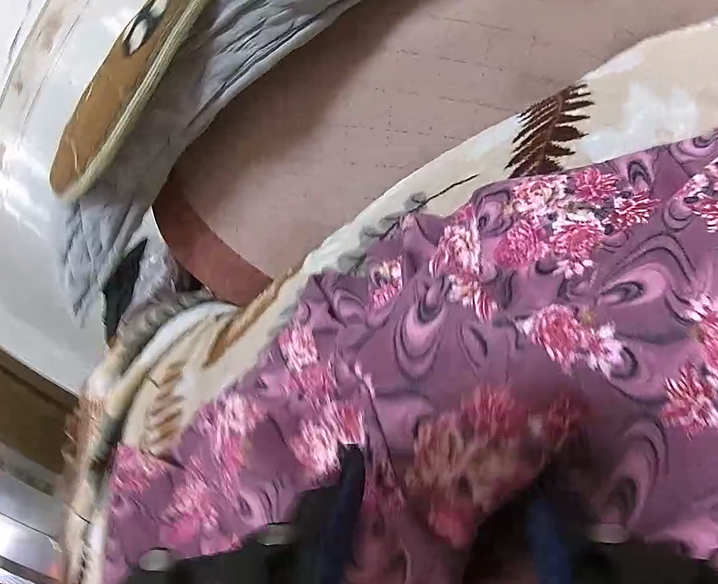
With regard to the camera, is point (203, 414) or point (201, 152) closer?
point (203, 414)

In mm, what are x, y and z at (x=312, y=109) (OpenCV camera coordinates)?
(-41, -145, 307)

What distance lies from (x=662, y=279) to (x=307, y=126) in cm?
28.3

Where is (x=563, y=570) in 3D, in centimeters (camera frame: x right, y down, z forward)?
(3.7, 5.2, 5.8)

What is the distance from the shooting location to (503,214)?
15.8 cm

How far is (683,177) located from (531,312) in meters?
0.080

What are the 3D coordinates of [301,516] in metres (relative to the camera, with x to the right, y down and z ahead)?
(-0.015, 0.050, 0.085)

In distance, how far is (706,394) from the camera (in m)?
0.077

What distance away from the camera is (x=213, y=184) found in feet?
1.166

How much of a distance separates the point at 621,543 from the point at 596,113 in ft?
0.701

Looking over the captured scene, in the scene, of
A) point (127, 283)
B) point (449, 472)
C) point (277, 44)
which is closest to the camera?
point (449, 472)

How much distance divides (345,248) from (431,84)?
0.142m

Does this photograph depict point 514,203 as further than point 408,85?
No

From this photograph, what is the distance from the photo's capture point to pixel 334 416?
0.561ft

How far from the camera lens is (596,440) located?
0.094 metres

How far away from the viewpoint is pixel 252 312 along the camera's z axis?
0.355 meters

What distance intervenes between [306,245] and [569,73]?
0.881ft

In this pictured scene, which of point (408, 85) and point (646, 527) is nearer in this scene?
point (646, 527)

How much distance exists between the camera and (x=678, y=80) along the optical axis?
15.6 centimetres

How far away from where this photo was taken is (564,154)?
18.5 centimetres

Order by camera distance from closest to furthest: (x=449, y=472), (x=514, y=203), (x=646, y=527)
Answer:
1. (x=646, y=527)
2. (x=449, y=472)
3. (x=514, y=203)

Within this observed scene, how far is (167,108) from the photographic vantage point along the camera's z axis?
0.260 meters

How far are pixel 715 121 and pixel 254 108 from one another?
1.025ft
